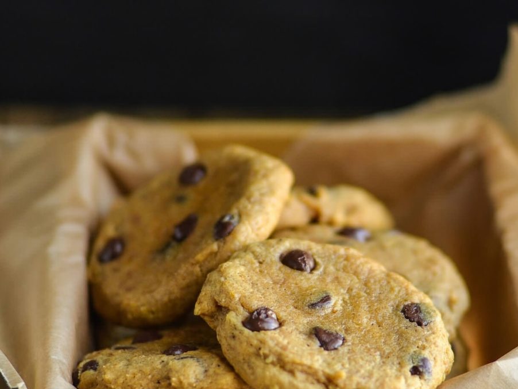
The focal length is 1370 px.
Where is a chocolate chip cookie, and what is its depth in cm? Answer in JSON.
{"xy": [326, 327], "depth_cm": 38.8}
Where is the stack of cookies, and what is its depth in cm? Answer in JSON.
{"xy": [269, 294], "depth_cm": 39.3}
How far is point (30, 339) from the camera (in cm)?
40.7
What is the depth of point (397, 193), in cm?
53.2
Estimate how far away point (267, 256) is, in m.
0.402
